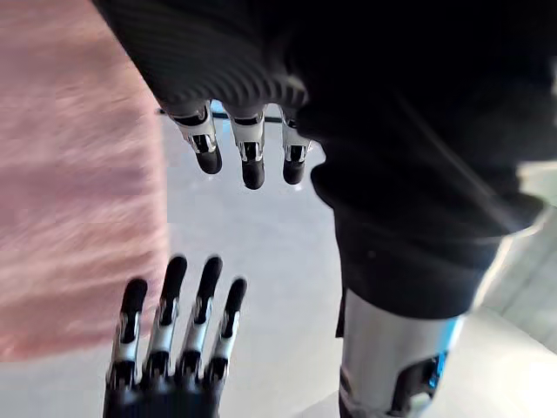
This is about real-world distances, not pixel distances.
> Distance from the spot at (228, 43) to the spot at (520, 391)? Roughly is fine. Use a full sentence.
A straight line from the spot at (520, 391) to the spot at (228, 43) would be 1514 mm long.
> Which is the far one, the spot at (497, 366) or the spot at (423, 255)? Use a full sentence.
Looking at the spot at (497, 366) and the spot at (423, 255), the one further back is the spot at (497, 366).
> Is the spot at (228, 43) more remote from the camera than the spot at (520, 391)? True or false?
False
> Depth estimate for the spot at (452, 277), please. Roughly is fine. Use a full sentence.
The spot at (452, 277) appears at a camera distance of 71 mm.
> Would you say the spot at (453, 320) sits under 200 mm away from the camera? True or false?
True
